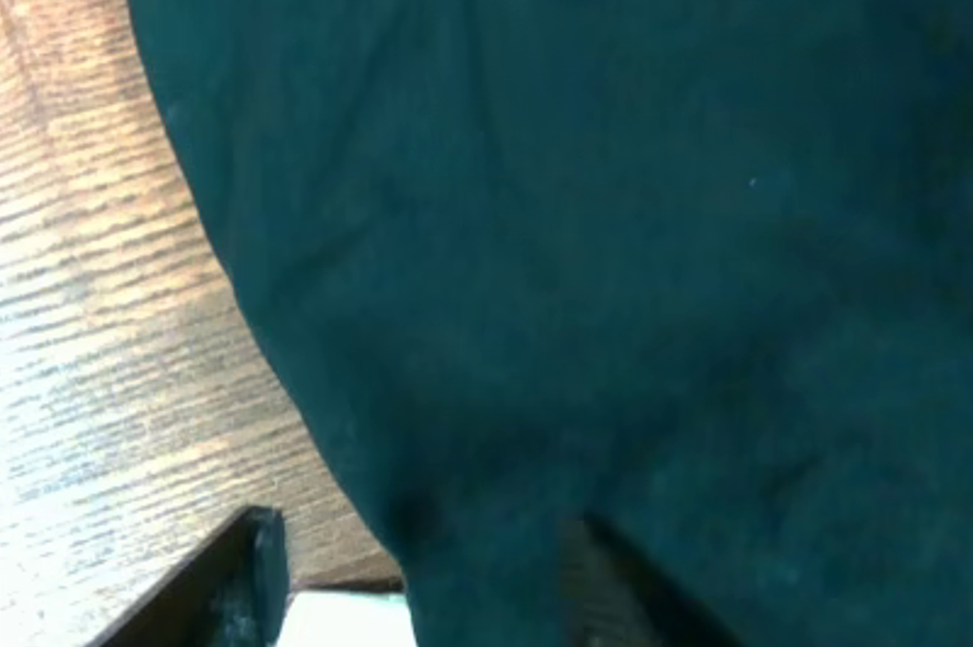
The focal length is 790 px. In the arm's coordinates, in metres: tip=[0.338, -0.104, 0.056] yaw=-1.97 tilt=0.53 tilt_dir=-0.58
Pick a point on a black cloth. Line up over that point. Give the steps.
Black cloth: at (684, 113)
Spot straight below the gripper: (390, 465)
Offset right in the image ~ 0.057 m
Offset up in the image ~ 0.068 m
Image right, in the arm's axes = (cos(yaw), sin(yaw)) = (cos(-1.97), sin(-1.97)) = (-0.389, -0.921)
Image up, in the arm's axes = (-sin(yaw), cos(yaw)) = (0.921, -0.389)
Move = offset right * image right + offset up * image up = 0.057 * (-0.389, -0.921) + 0.068 * (0.921, -0.389) = (0.040, -0.079) m
Target = tip + move = (0.338, -0.104) + (0.040, -0.079) = (0.378, -0.183) m
Distance to move = sqrt(0.040**2 + (-0.079)**2) = 0.089 m
Already lined up (within 0.02 m)? 0.089 >= 0.02, so no
